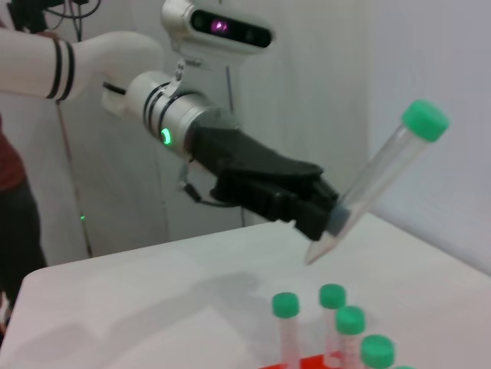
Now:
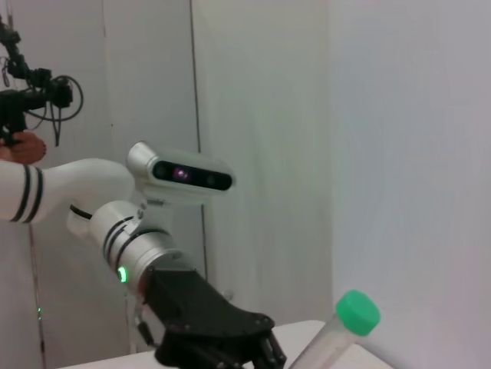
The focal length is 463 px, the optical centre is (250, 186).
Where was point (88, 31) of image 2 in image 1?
out of view
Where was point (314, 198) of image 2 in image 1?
[347, 92]
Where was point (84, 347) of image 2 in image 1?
[128, 249]
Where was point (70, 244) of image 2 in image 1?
[105, 153]
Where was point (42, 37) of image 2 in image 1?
out of view
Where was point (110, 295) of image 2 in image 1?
[148, 201]
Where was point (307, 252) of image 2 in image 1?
[339, 149]
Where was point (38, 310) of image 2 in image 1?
[82, 216]
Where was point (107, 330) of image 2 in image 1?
[147, 234]
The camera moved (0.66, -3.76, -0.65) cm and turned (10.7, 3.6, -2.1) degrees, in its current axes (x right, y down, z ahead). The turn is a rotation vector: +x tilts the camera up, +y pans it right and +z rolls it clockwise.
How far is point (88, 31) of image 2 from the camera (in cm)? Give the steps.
Match in image 1: out of view, so can't triangulate
Depth by eye: about 189.2 cm
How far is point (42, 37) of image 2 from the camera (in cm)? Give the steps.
Match in image 1: out of view, so can't triangulate
Depth by eye: about 182.7 cm
